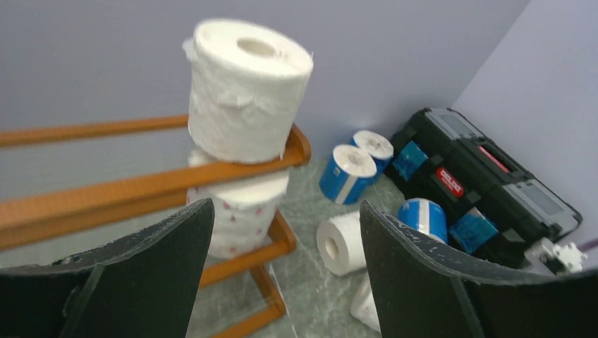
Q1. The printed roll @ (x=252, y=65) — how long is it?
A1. 14.5 centimeters.

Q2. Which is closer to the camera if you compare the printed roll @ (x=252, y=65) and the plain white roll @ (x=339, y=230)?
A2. The printed roll.

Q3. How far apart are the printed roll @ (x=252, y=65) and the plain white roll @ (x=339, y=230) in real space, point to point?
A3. 37.5 centimeters.

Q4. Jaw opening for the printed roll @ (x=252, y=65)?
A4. 10.2 centimeters.

